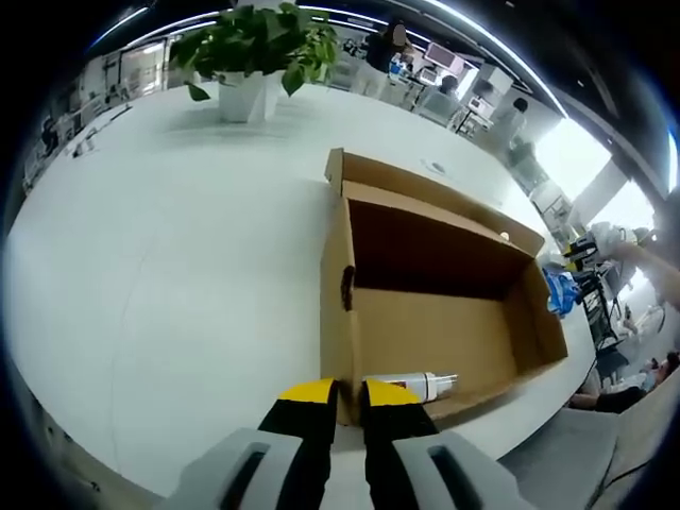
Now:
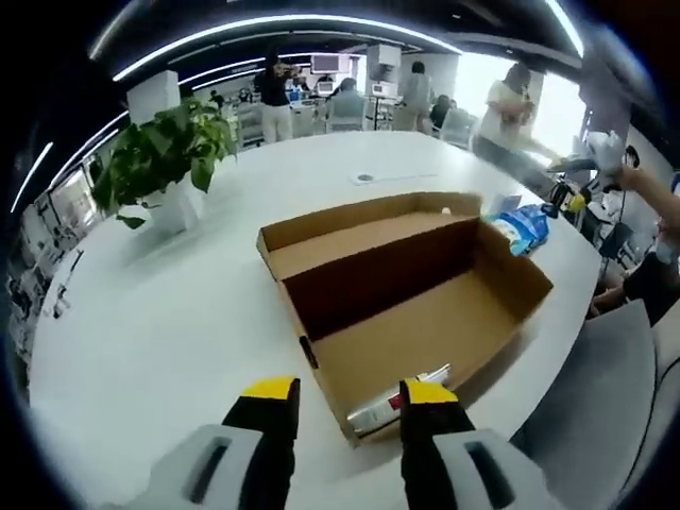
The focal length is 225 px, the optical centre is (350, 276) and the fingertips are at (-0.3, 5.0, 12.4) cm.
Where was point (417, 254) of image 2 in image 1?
[472, 256]
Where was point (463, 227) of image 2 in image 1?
[517, 258]
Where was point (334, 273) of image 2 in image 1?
[396, 225]
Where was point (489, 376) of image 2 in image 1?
[478, 410]
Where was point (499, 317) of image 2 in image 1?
[507, 358]
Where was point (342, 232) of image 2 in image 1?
[407, 198]
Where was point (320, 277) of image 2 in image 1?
[382, 221]
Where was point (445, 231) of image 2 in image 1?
[504, 251]
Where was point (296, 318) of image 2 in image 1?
[351, 243]
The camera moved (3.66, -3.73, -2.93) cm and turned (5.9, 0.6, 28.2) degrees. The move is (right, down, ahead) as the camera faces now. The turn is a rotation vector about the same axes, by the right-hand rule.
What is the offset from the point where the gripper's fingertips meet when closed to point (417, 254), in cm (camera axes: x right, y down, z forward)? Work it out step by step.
Match in image 1: (472, 256)
Lens distortion: too large to triangulate
Estimated depth ≈ 26.5 cm
Right of the camera ≈ 8.1 cm
Down from the camera ≈ -2.7 cm
Offset = (right, down, depth) - fingertips = (8.1, -2.7, 26.5) - (-0.3, 5.0, 12.4) = (8.4, -7.7, 14.1) cm
Would closing now pinch that exact spot? no
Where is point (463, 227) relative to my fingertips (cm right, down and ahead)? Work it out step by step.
Match in image 1: (517, 258)
Lens distortion: too large to triangulate
Estimated depth ≈ 28.1 cm
Right of the camera ≈ 15.8 cm
Down from the camera ≈ -6.8 cm
Offset = (right, down, depth) - fingertips = (15.8, -6.8, 28.1) - (-0.3, 5.0, 12.4) = (16.1, -11.8, 15.7) cm
Would closing now pinch that exact spot? no
